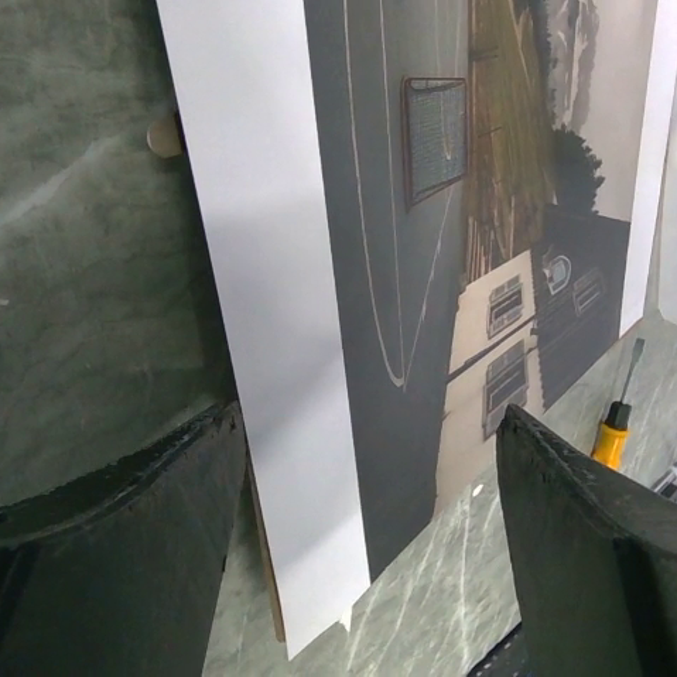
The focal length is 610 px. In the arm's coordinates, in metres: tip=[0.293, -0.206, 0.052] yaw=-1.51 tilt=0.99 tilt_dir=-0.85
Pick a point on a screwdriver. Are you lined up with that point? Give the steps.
Screwdriver: at (612, 430)
Going straight down, the gripper lands at: (277, 374)
Offset right in the image ≈ 0.260 m
Offset up in the image ≈ -0.120 m
Image right, in the arm's axes = (cos(yaw), sin(yaw)) = (cos(-1.51), sin(-1.51)) = (0.061, -0.998)
Image up, in the arm's axes = (-sin(yaw), cos(yaw)) = (0.998, 0.061)
Move = offset right * image right + offset up * image up = 0.260 * (0.061, -0.998) + (-0.120) * (0.998, 0.061) = (-0.104, -0.267) m
Target = tip + move = (0.293, -0.206) + (-0.104, -0.267) = (0.189, -0.473) m
Distance to move = sqrt((-0.104)^2 + (-0.267)^2) = 0.287 m
Lined up (within 0.02 m)? 0.287 >= 0.02, so no
